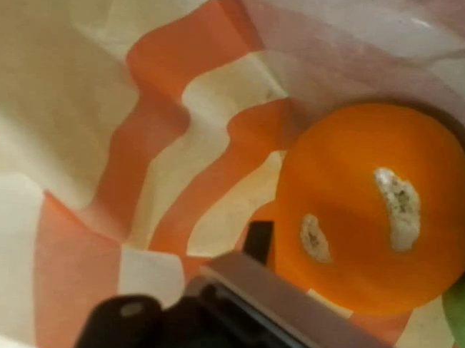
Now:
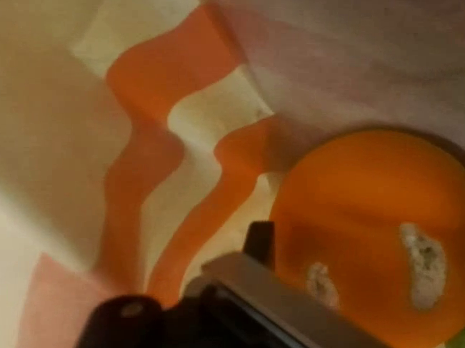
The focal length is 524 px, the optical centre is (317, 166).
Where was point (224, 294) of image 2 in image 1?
on the gripper
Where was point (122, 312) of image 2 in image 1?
on the gripper
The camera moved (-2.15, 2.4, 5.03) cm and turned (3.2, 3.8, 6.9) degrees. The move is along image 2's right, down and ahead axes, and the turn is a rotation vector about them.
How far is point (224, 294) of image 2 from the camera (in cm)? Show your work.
Match in image 1: it moves with the camera, so can't triangulate
Depth ≈ 11.0 cm
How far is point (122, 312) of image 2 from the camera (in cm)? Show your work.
Match in image 1: it moves with the camera, so can't triangulate
Depth ≈ 10.1 cm
